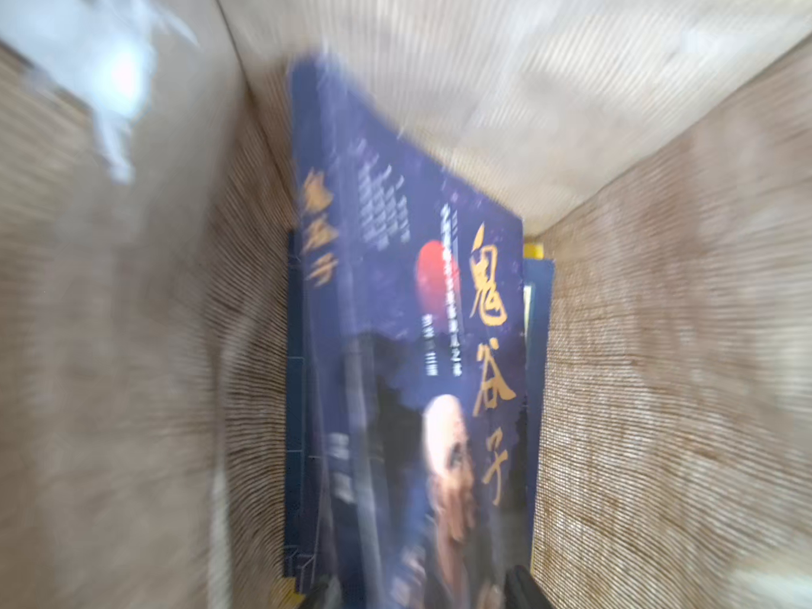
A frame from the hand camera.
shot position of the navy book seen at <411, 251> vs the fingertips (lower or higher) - Higher.
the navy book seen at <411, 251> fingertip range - 8.2 cm.
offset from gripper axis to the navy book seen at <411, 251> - Left 0.3 cm, then up 6.2 cm.
